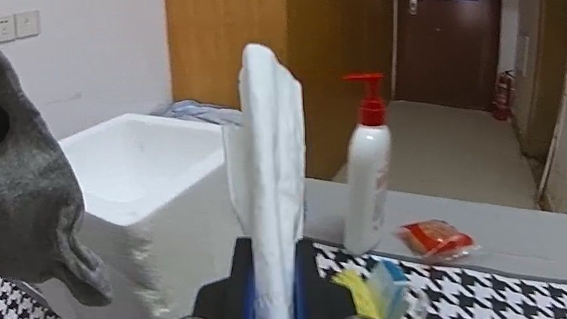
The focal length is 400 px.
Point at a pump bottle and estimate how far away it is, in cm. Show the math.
Location: (367, 174)
Edge pixels: (346, 163), (389, 164)
Apparent span = √((389 − 346)² + (164 − 163)²) = 43 px
Real span ≈ 4.6 cm
Depth = focal length × real span ÷ apparent span = 400 × 4.6 ÷ 43 = 42.8 cm
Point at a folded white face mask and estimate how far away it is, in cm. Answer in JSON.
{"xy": [273, 148], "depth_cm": 12.3}
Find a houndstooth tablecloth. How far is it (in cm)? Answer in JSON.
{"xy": [499, 310], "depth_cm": 32.5}
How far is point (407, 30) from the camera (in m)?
3.595
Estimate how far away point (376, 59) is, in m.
3.028
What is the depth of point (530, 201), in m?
1.912
